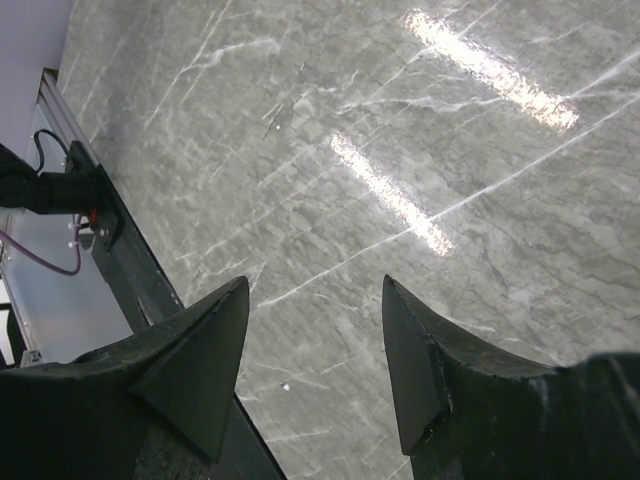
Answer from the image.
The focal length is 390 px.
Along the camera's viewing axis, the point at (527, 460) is 47 millimetres out.
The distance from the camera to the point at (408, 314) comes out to 104 millimetres.
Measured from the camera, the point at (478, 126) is 252 millimetres away.
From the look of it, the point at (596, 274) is 218 millimetres from the camera.
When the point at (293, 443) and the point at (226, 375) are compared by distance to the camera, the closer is the point at (226, 375).
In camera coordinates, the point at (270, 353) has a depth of 387 millimetres.
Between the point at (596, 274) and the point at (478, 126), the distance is 112 millimetres.
